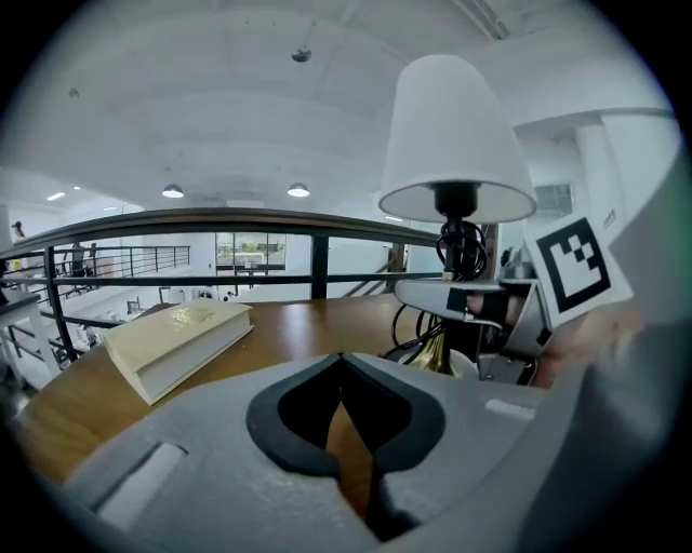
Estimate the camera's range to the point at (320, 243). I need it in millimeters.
About 589 mm.
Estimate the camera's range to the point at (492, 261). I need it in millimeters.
About 1292 mm.
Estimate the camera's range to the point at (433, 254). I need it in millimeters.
About 3717 mm.
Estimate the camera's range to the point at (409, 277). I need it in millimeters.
About 826 mm.
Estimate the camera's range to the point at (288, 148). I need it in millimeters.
About 3346 mm.
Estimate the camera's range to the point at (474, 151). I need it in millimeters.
About 77 mm.
